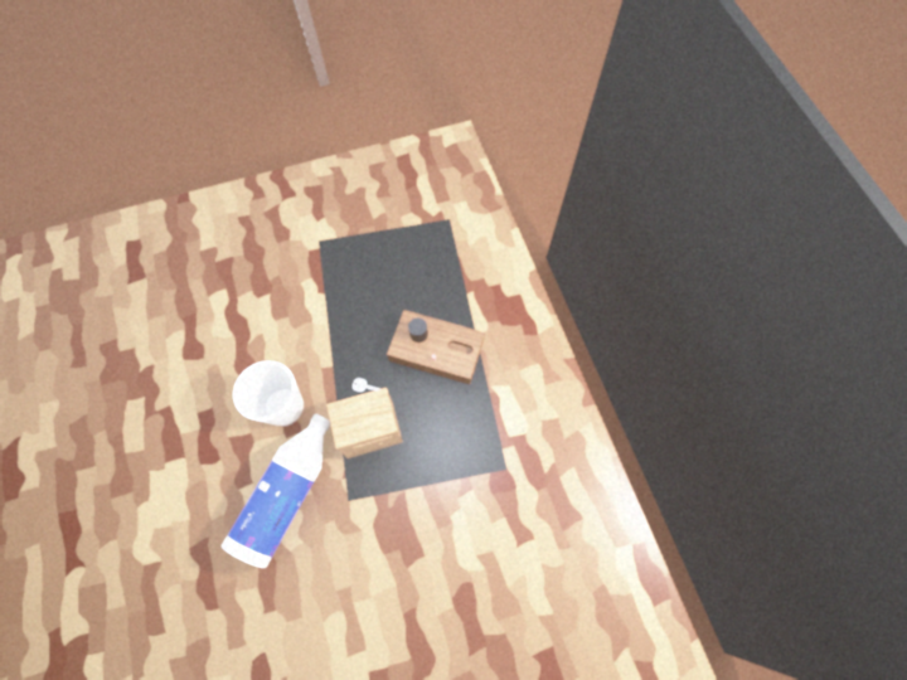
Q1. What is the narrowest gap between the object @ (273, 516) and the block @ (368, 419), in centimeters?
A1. 0.7 cm.

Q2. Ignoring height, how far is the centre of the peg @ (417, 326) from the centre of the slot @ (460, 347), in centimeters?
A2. 7.3 cm.

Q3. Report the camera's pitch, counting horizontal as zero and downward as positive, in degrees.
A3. 68°.

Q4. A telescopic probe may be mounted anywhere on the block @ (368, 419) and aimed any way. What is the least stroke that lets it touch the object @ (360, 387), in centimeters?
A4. 2.1 cm.

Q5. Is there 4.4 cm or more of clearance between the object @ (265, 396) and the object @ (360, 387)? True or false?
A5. True.

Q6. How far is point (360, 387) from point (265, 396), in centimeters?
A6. 15.4 cm.

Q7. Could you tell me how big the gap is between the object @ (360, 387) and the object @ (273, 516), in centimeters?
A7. 6.9 cm.

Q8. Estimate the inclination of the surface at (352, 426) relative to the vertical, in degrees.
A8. 90°.

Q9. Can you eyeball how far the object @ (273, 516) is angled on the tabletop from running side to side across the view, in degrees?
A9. 65°.

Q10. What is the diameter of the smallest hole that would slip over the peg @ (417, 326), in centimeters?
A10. 3.1 cm.

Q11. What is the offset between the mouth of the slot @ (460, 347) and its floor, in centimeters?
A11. 1.2 cm.

